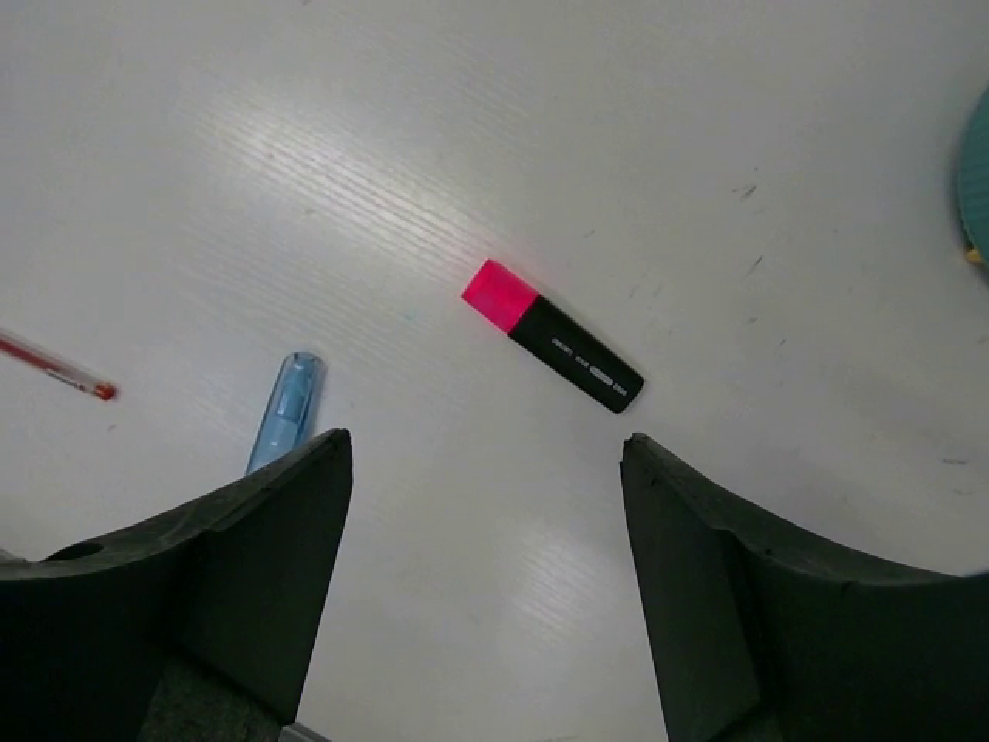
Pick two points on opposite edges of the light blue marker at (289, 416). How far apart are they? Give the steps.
True span: about 2.7 cm
Edges: (267, 409), (313, 425)
Apparent span = sqrt((313 - 267)^2 + (425 - 409)^2) = 49 px
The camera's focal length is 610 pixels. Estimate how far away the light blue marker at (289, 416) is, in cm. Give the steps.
Depth = focal length * true span / apparent span = 610 * 2.7 / 49 = 33.6 cm
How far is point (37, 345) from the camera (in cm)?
35.7
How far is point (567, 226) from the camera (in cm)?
32.0
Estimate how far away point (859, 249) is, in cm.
30.9
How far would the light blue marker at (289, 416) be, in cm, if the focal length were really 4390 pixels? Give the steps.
Depth = focal length * true span / apparent span = 4390 * 2.7 / 49 = 241.9 cm
